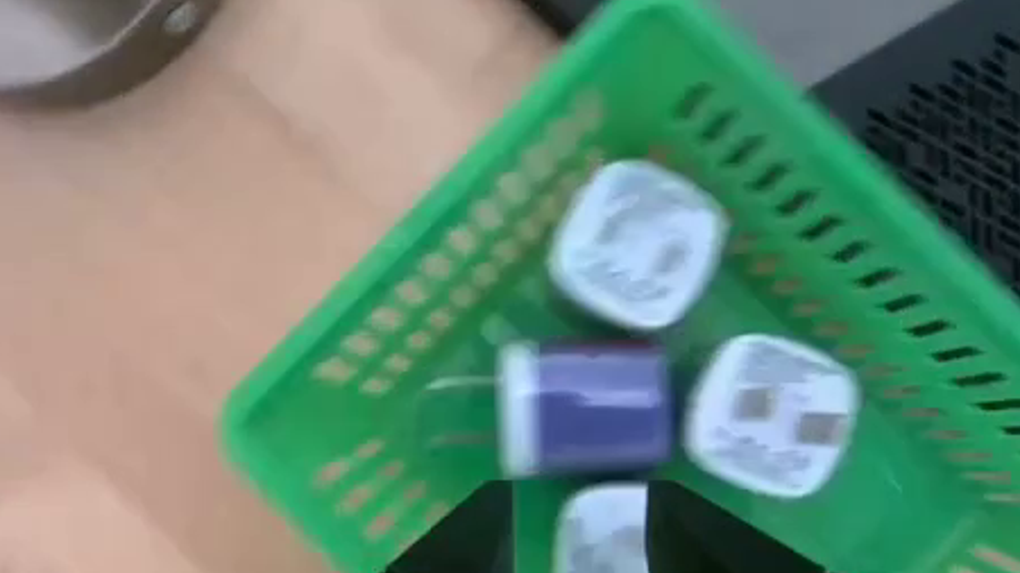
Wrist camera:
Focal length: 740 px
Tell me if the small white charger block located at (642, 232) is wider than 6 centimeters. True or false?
False
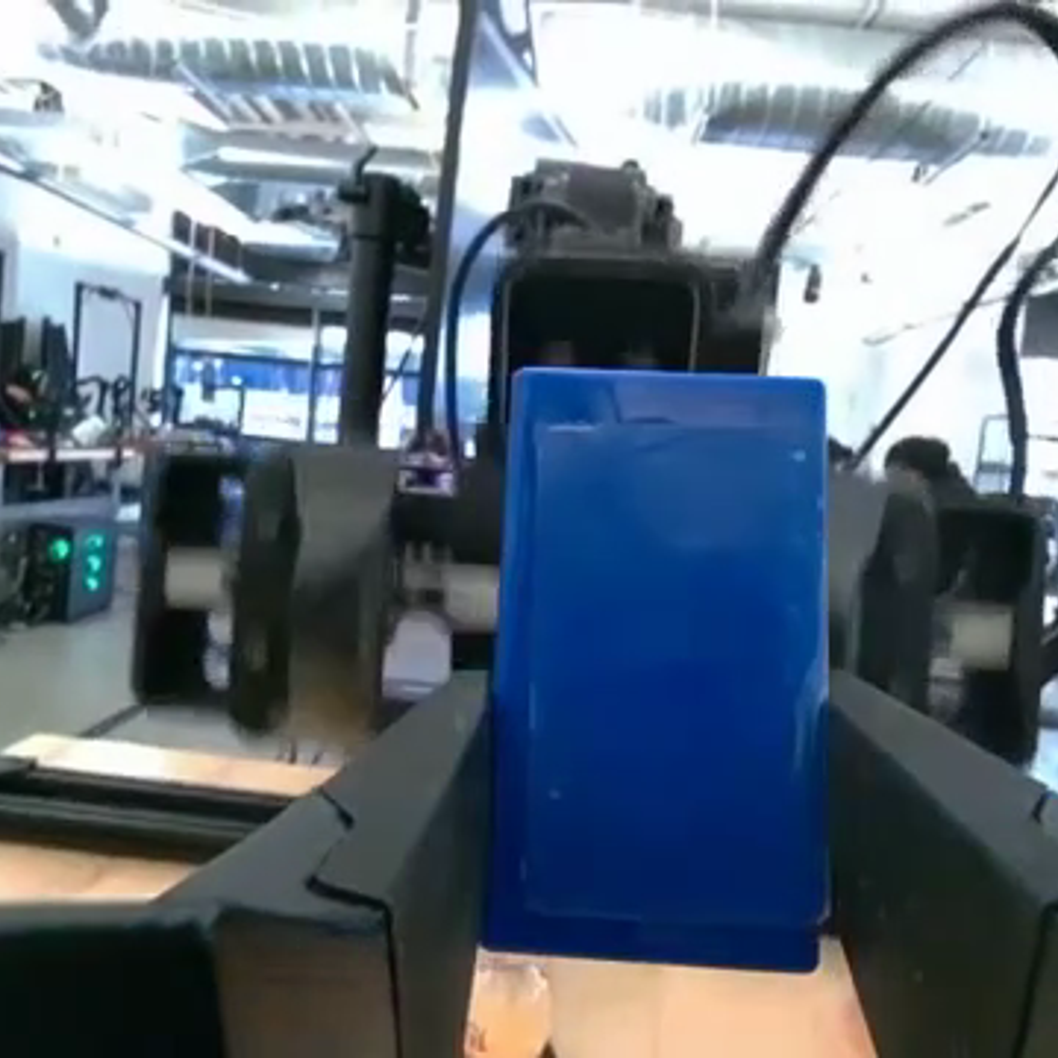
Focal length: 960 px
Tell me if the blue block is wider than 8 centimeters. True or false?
False
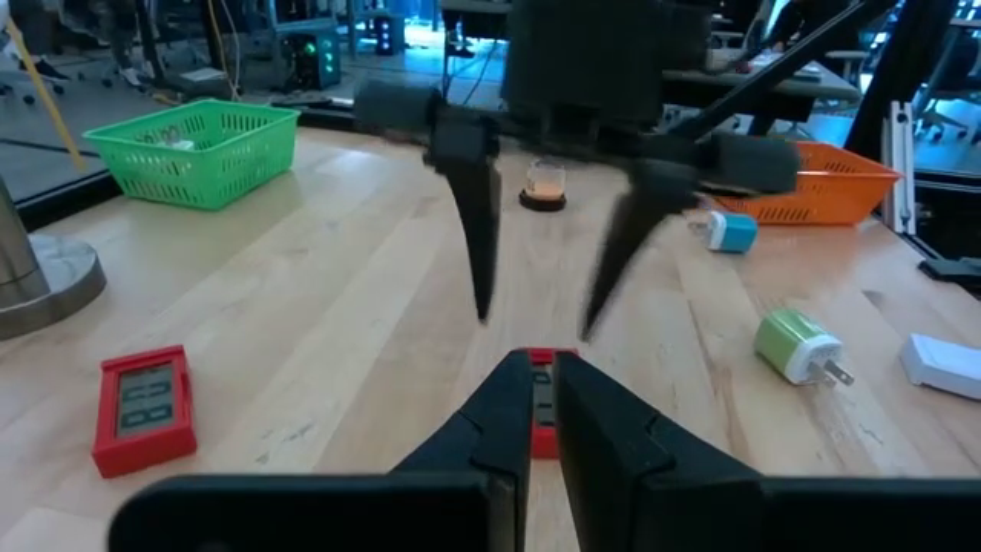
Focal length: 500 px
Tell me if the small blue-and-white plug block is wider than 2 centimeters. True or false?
True
